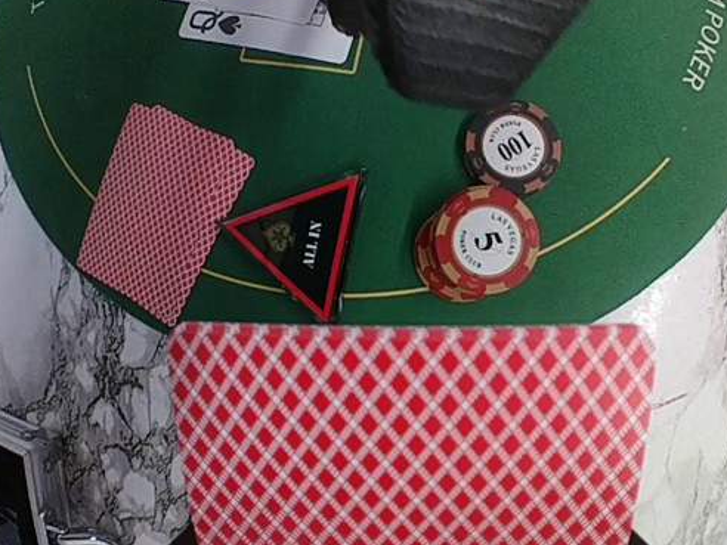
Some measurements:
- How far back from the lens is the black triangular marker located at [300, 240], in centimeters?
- That's 20.3 cm.
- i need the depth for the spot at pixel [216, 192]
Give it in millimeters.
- The spot at pixel [216, 192] sits about 217 mm away.
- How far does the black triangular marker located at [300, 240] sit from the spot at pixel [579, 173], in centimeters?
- Approximately 12.1 cm.
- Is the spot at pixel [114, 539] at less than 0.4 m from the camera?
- yes
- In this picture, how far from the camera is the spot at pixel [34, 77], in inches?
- Around 9.1 in.
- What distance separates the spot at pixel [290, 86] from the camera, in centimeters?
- 20.9 cm from the camera.
